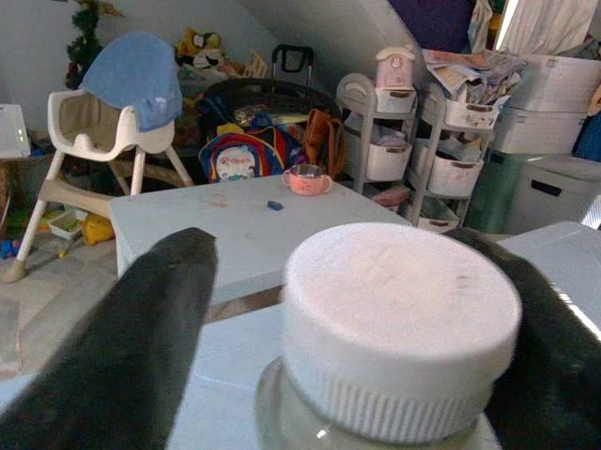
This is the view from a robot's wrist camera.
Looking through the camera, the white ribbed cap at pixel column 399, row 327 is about six centimetres away.
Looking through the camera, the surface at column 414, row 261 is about seven centimetres away.
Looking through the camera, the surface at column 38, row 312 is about one hundred fourteen centimetres away.
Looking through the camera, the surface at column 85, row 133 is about one hundred twenty-four centimetres away.
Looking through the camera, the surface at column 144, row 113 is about one hundred fifteen centimetres away.
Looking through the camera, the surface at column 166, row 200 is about one hundred one centimetres away.
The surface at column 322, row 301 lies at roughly six centimetres from the camera.
